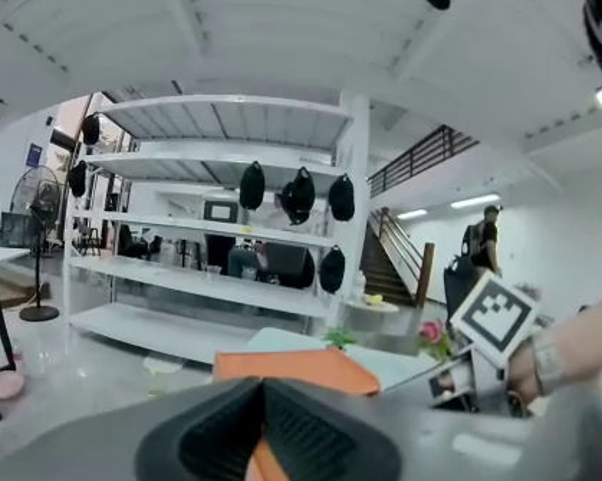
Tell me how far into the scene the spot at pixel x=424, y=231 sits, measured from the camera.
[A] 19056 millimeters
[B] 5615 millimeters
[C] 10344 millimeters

B

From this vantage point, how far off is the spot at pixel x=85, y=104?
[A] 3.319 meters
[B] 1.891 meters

A

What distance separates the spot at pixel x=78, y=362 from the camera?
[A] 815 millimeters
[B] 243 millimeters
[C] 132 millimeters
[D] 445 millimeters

A

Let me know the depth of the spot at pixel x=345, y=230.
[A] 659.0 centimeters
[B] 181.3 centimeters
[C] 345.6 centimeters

B

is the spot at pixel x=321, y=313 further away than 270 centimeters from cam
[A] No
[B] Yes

A

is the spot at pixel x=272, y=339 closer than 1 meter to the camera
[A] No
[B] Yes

B

